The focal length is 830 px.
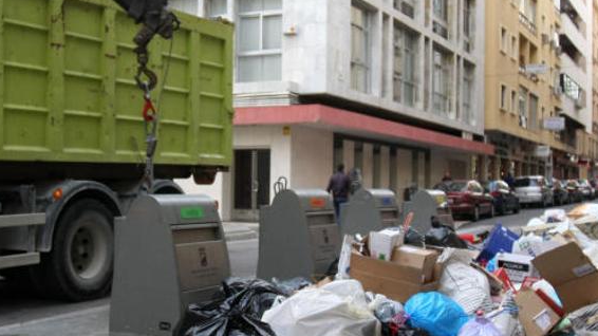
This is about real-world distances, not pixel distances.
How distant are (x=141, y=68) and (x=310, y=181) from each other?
54.3ft

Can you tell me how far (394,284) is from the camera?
6.37 metres

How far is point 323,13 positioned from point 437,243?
55.2ft

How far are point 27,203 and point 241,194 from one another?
1715 centimetres

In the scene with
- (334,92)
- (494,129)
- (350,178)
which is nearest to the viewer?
(350,178)

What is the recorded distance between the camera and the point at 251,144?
25.0 meters

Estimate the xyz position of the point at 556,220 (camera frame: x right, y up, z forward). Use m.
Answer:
(3.33, -0.68, 11.01)

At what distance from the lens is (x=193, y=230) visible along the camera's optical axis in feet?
21.6

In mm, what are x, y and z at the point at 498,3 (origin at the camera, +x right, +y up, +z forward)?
(10573, 8743, 44694)

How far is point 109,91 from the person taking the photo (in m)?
9.03

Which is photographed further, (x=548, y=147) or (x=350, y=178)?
(x=548, y=147)

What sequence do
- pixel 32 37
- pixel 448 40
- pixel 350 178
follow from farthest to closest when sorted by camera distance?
pixel 448 40
pixel 350 178
pixel 32 37

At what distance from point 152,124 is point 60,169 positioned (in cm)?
127

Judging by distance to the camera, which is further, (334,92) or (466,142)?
(466,142)

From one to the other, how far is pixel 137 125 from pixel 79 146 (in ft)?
3.11

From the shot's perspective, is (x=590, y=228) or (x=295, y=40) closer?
(x=590, y=228)

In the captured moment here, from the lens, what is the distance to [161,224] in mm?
6247

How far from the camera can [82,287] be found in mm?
8699

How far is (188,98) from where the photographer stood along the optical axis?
10.5m

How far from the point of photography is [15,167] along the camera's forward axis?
27.4ft

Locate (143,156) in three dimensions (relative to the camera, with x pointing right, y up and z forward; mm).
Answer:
(-1818, 129, 9638)

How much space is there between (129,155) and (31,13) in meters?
2.06

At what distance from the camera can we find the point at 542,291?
611 cm
